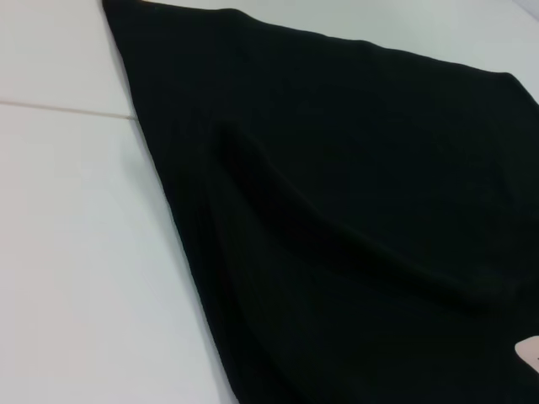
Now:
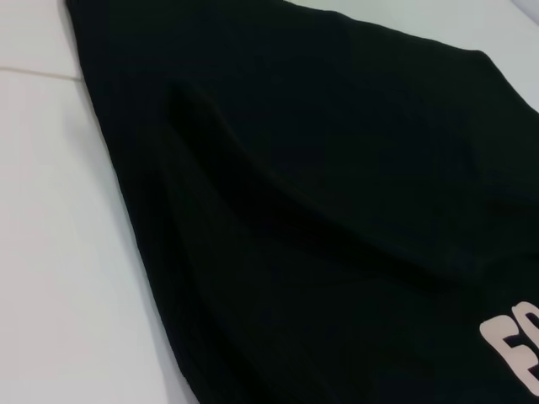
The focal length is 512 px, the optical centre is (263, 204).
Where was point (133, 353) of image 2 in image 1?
[192, 372]
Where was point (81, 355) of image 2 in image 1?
[146, 374]
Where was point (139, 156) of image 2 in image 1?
[189, 188]
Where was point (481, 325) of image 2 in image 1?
[516, 344]
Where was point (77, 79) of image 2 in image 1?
[131, 117]
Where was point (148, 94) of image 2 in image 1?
[194, 129]
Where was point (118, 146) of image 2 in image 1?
[169, 179]
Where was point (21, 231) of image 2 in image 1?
[89, 260]
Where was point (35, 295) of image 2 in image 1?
[104, 319]
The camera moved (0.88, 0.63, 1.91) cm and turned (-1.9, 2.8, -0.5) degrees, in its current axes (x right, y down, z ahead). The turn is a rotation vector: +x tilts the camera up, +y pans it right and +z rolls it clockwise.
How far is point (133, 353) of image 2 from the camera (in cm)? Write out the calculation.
Same point in image 1: (192, 372)
Lens distortion: small
Without the rotation = (192, 372) rotated by (1.9, -2.8, 0.5) degrees = (166, 354)
Parallax in x = 166 - 133 = 33 px
Pixels from centre = 166 - 263 = -97 px
Depth = (focal length * move right - pixels from centre * move ahead) / parallax = (512 * 0.88 - (-97) * 1.91) / 33 = (450.56 - (-185.27)) / 33 = 635.83 / 33 = 19.3 cm
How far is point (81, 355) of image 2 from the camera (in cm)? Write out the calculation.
Same point in image 1: (146, 374)
Lens distortion: small
Without the rotation = (146, 374) rotated by (1.9, -2.8, 0.5) degrees = (119, 356)
Parallax in x = 119 - 81 = 38 px
Pixels from centre = 119 - 263 = -144 px
Depth = (focal length * move right - pixels from centre * move ahead) / parallax = (512 * 0.88 - (-144) * 1.91) / 38 = (450.56 - (-275.04)) / 38 = 725.6 / 38 = 19.1 cm
